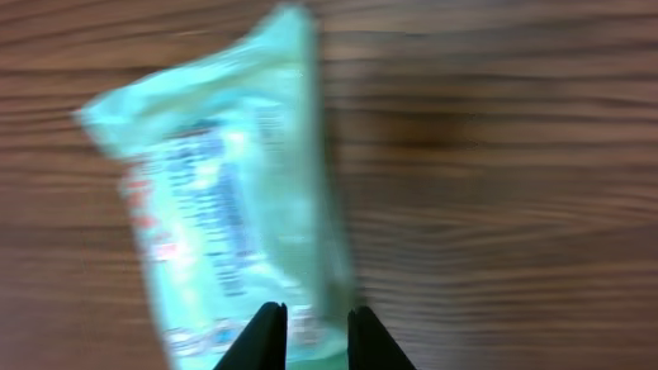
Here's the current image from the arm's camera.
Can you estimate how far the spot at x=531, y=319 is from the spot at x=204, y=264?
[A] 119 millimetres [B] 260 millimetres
A
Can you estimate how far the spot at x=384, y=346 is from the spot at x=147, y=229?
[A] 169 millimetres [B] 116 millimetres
B
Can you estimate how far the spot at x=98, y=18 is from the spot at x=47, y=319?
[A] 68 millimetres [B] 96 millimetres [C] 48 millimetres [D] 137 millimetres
D
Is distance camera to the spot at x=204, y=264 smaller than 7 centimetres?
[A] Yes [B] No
B
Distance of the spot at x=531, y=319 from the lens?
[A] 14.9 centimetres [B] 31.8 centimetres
A
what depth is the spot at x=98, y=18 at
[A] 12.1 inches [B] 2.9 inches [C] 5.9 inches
C
